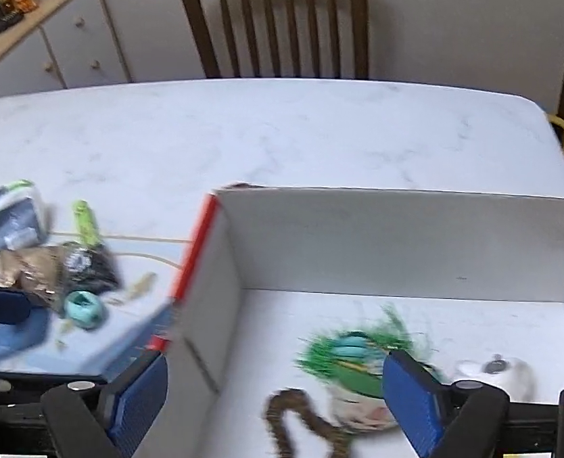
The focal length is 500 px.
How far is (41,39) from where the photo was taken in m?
1.054

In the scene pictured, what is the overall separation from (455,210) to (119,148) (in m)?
0.439

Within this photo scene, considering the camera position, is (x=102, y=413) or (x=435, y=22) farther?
(x=435, y=22)

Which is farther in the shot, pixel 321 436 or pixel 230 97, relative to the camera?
pixel 230 97

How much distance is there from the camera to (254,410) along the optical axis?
0.347m

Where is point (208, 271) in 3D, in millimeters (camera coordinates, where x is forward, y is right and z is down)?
(343, -50, 29)

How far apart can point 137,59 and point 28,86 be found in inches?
18.65

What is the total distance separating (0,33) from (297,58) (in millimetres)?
755

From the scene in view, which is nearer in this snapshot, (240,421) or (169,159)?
(240,421)

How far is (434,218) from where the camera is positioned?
337 millimetres

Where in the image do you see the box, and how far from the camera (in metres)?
(416,235), 0.350 metres

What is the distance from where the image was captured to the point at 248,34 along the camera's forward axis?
1218mm

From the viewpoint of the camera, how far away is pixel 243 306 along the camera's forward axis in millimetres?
415

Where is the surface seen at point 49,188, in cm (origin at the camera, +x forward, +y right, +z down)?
(58.0, -28.8, -5.1)

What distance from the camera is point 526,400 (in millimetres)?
313

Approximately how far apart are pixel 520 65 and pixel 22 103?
3.996 ft

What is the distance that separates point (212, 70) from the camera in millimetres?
1275

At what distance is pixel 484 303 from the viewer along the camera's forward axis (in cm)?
38.1
